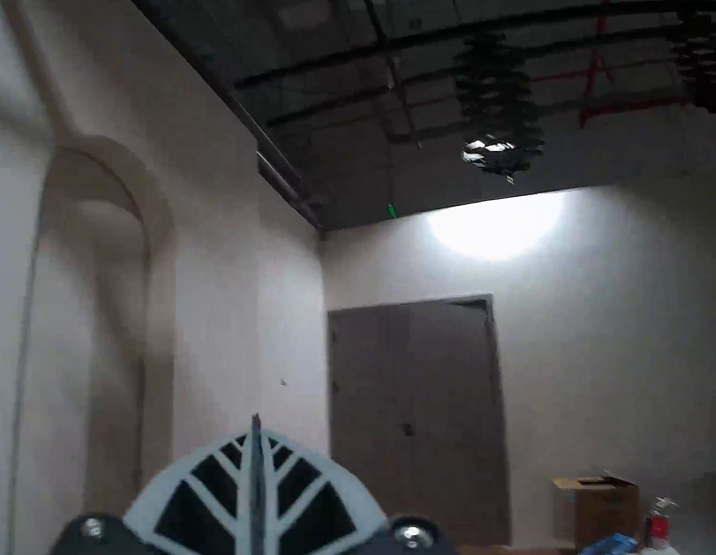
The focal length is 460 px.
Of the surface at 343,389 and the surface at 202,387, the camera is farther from the surface at 343,389.
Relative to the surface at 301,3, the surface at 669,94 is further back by 0.67 meters.
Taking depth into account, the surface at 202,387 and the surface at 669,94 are 4.87 meters apart.
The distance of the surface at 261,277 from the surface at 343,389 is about 1.55 meters.
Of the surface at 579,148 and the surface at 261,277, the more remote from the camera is the surface at 579,148.
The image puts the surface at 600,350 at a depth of 3.97 meters.
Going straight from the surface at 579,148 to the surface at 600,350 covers 1.92 meters.
